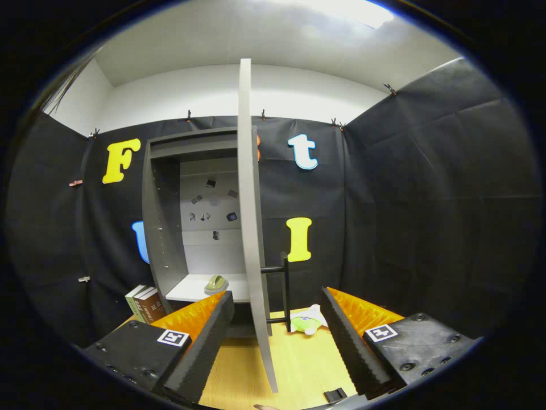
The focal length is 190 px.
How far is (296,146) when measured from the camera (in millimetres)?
1206

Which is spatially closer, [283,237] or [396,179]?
[396,179]

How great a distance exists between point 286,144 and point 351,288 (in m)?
1.263

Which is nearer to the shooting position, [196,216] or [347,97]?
[196,216]

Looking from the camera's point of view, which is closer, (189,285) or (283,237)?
(189,285)

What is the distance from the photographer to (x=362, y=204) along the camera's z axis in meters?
1.142

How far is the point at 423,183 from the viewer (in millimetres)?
659

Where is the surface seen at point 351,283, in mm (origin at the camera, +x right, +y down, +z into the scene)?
(576, 656, 1175)

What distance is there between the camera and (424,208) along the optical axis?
663mm

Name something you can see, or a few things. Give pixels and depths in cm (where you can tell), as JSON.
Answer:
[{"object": "cabinet door", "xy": [249, 228]}, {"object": "square black-and-white marker tag", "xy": [173, 337], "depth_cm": 6.0}, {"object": "soft toy", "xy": [307, 321], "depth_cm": 68.9}]

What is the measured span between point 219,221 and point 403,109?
1.164 meters

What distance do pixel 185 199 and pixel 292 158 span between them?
2.416 ft

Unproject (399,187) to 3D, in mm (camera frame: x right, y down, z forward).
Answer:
(666, -116, 820)

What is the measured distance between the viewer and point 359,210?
1173mm

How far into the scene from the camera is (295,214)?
1174mm

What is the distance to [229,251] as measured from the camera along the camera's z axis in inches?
31.65

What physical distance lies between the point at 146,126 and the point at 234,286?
1188 millimetres

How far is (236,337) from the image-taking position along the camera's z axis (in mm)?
509
